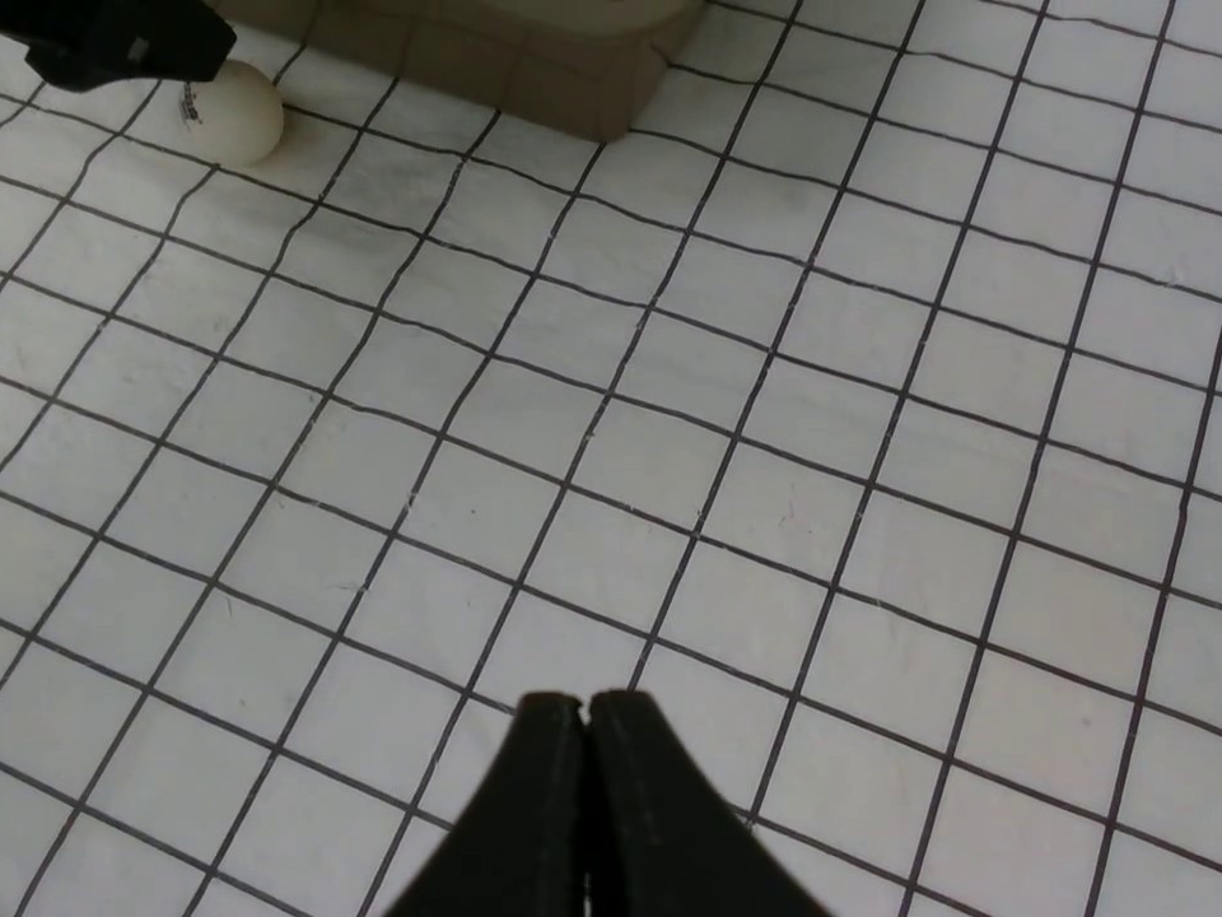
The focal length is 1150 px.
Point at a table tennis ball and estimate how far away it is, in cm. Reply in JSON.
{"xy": [231, 106], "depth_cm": 45.2}
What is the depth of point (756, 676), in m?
0.368
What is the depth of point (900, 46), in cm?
48.5
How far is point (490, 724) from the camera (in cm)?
36.7
